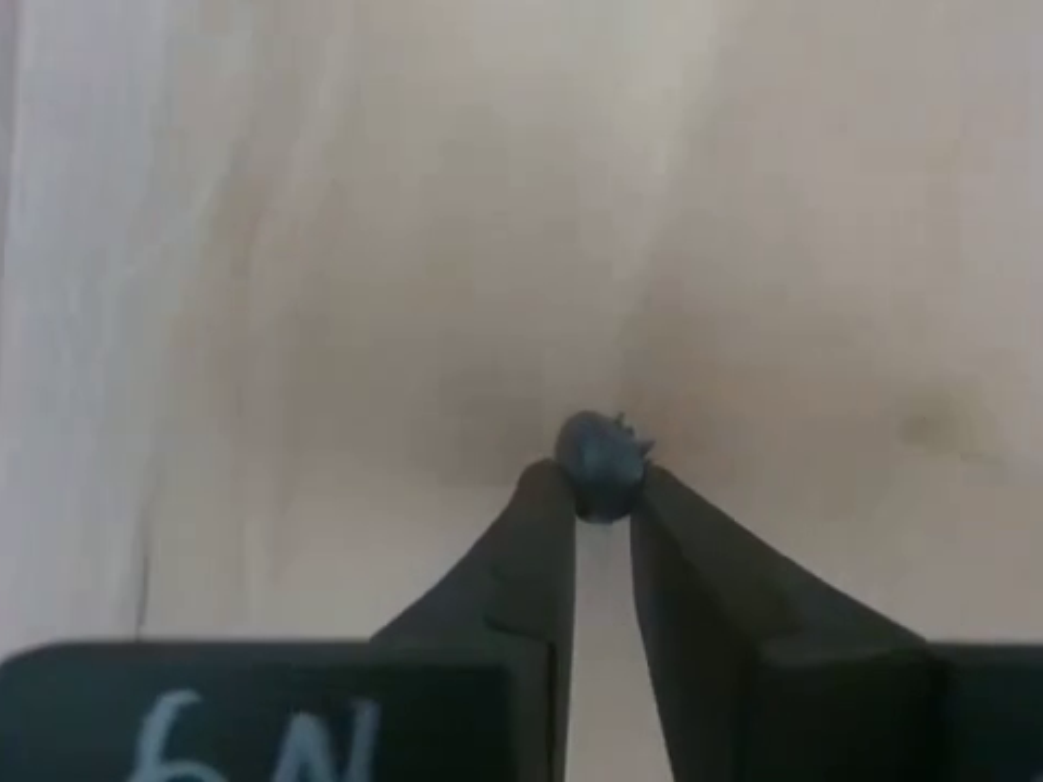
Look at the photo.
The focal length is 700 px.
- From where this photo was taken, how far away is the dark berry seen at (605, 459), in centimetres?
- 10.9 cm
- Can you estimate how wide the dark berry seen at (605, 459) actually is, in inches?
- 0.5 in
